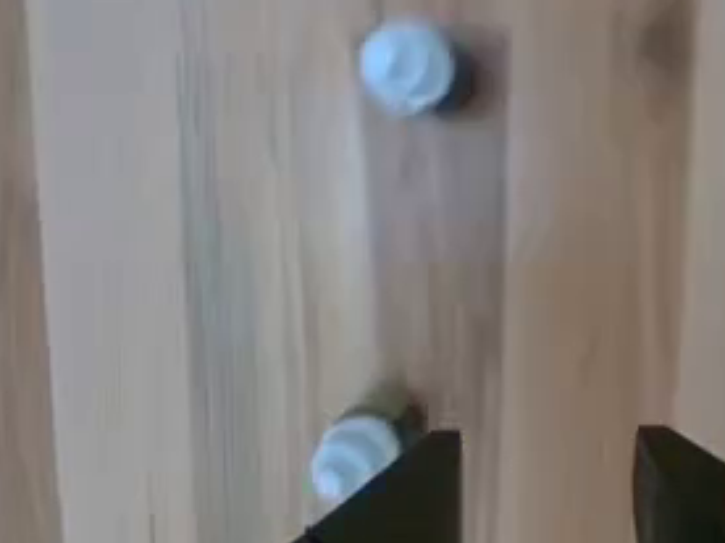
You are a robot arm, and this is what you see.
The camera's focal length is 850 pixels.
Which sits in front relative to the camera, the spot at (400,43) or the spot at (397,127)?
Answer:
Going with the spot at (400,43).
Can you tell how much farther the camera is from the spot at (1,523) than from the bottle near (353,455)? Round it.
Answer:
7 centimetres.
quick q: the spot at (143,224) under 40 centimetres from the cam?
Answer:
Yep
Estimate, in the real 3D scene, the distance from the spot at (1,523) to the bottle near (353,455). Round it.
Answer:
~13 centimetres
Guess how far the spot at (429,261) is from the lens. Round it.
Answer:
21 centimetres, roughly.
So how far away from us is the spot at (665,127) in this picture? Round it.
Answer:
Close to 19 centimetres.
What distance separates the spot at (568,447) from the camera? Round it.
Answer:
Depth: 21 centimetres.
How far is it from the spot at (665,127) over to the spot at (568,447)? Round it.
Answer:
I'd say 8 centimetres.
